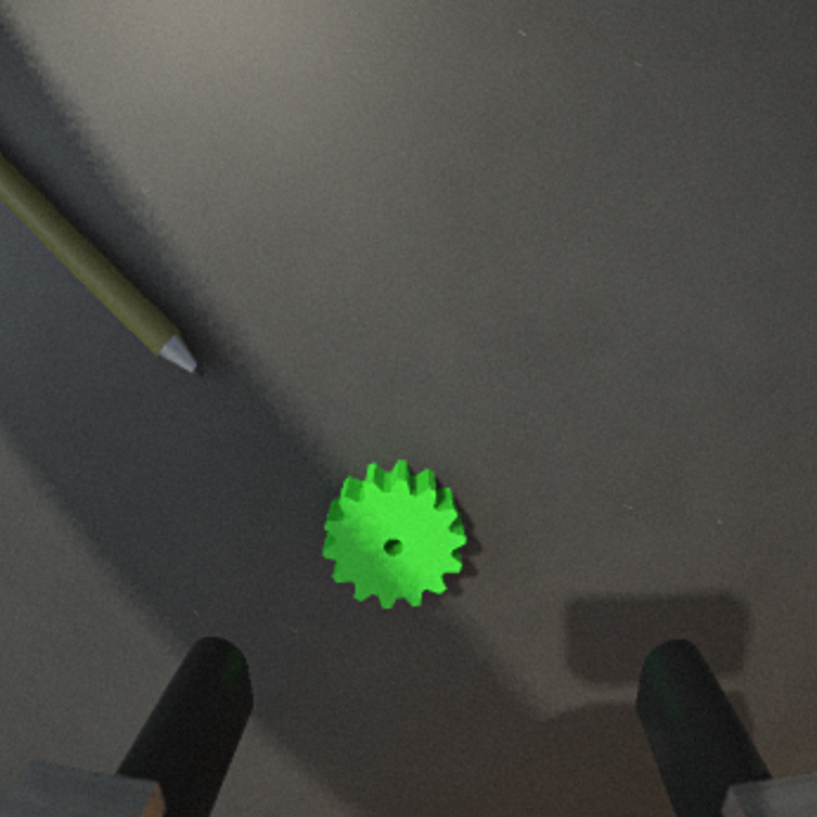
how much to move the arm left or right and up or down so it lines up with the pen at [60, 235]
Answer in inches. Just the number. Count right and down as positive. -4.4, -4.0
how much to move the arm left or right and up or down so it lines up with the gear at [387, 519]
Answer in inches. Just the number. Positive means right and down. -0.7, -0.6
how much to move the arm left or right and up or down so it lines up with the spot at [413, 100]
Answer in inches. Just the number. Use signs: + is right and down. -0.4, -5.3
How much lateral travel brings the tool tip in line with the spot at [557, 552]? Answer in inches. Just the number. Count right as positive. 1.4
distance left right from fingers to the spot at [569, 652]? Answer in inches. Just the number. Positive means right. 1.8
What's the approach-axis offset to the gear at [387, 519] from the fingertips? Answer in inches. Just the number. 2.3
